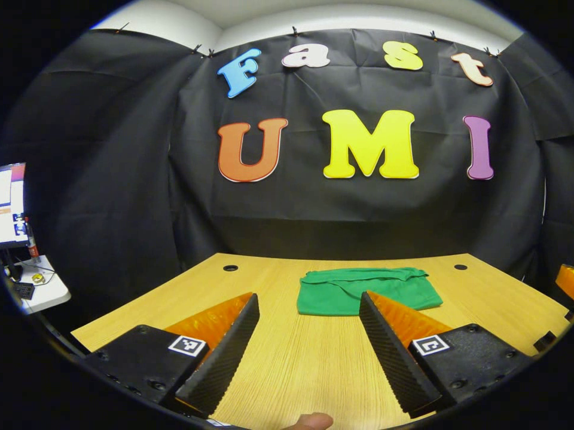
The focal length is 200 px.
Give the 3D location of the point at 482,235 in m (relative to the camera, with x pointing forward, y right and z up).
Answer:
(0.448, 0.750, -0.091)

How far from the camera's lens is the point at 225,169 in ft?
2.207

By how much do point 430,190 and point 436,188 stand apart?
0.090ft

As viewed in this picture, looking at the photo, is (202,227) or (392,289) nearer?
(392,289)

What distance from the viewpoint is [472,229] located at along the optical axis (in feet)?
1.569

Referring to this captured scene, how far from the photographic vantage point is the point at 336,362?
20.5cm

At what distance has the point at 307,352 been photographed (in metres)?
0.238

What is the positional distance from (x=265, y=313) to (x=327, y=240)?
1.158ft

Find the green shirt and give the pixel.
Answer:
(342, 296)

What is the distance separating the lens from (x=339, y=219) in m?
0.599

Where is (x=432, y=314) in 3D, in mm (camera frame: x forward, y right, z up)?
(254, 285, -235)

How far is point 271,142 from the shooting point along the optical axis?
62.5 centimetres

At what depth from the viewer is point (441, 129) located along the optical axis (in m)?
0.447

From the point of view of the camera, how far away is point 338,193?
23.27 inches

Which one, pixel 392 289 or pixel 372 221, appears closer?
pixel 392 289

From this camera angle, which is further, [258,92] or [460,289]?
[258,92]

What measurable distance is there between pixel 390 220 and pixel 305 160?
14.23 inches

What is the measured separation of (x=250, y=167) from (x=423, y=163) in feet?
1.979
